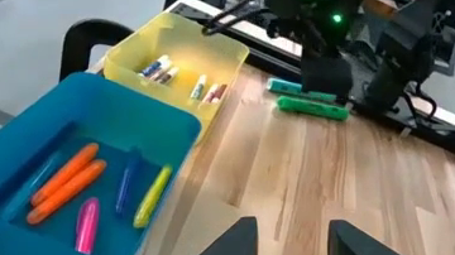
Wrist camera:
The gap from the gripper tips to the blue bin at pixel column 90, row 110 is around 34.5 centimetres.
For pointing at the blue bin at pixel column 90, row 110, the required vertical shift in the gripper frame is down.
